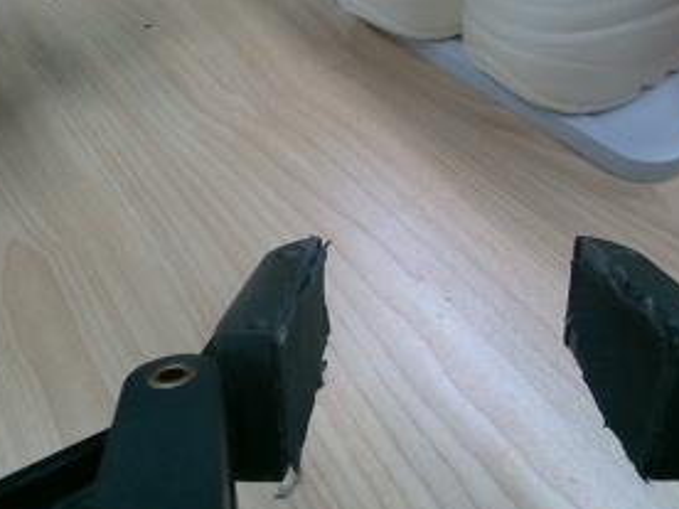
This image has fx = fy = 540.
Along the viewing direction, how far away is the cream shoes at (574, 30)?
=> 188 mm
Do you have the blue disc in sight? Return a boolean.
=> False
